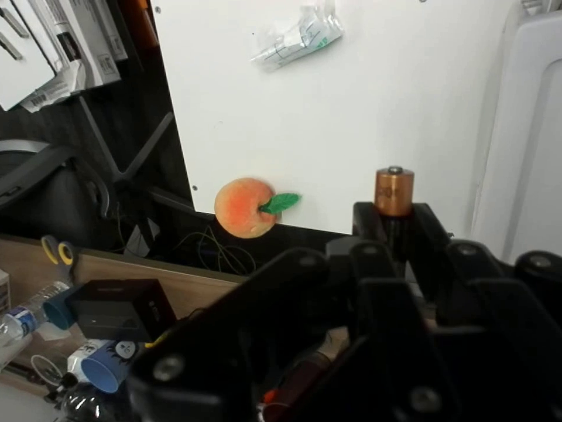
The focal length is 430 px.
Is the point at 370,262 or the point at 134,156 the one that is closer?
the point at 370,262

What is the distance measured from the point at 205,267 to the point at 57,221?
21.37 inches

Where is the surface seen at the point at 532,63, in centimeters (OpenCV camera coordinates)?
(13.2, -7.7, 21.6)

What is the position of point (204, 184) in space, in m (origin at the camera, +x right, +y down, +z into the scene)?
(-0.105, -0.037, 0.605)

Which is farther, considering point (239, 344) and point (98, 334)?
point (98, 334)

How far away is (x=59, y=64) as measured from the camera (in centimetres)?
82.1

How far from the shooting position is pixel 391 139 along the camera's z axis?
0.456 m

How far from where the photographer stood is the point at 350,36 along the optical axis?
0.433 metres

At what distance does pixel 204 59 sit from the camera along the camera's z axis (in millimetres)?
521

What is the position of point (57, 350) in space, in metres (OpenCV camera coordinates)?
(-0.527, 0.329, 1.059)

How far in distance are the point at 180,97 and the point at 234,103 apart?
80 mm

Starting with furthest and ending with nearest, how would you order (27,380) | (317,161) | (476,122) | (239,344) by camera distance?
(27,380), (317,161), (476,122), (239,344)

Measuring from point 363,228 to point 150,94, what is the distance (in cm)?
143.2

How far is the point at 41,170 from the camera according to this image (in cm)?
103.8

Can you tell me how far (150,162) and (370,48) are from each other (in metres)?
1.263

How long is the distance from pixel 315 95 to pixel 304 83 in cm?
1.8

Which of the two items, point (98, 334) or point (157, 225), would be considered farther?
point (157, 225)

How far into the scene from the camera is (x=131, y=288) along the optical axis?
0.781 metres

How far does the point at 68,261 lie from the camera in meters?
0.933

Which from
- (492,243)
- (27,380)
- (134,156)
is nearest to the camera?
(492,243)

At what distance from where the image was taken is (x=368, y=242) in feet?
0.425

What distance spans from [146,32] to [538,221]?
906mm

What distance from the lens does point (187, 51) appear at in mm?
527
